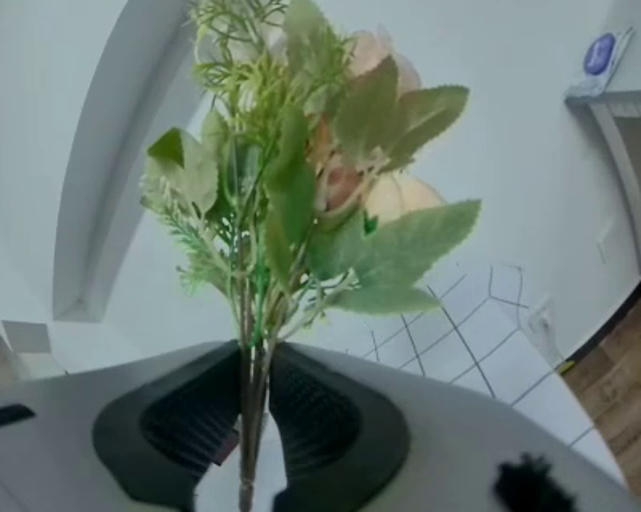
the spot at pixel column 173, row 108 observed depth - 40 centimeters.
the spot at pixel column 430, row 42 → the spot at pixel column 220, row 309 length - 78 centimeters.
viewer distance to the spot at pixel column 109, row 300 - 70 centimeters.
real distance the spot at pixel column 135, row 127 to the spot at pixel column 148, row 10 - 28 centimeters.
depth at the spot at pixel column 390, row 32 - 33 centimeters.
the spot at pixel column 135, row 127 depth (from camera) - 41 centimeters.
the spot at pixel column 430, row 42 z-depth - 33 centimeters.
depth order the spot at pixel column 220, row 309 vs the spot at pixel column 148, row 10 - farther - The spot at pixel column 220, row 309.
